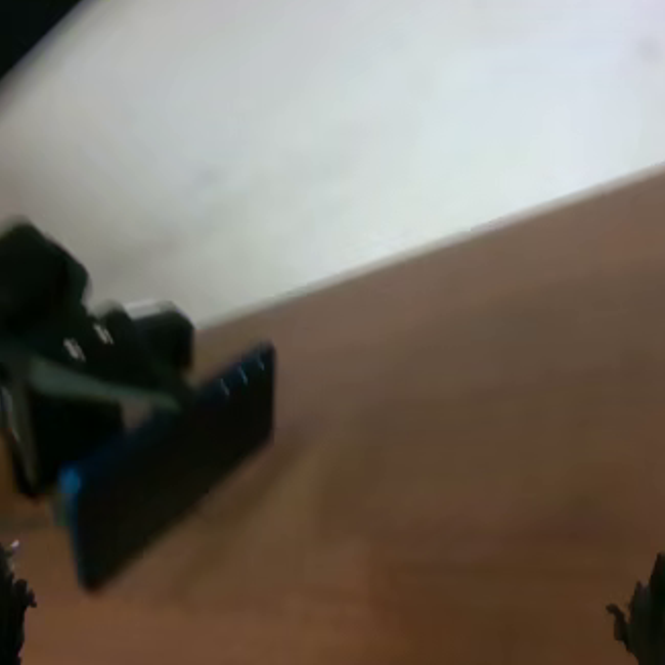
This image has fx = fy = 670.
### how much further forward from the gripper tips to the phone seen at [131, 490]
Roughly 18.8cm ahead of the tips.

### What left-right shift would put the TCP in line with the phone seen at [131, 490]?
9.9cm left, approximately.

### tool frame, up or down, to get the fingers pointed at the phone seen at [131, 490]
The gripper should go down.

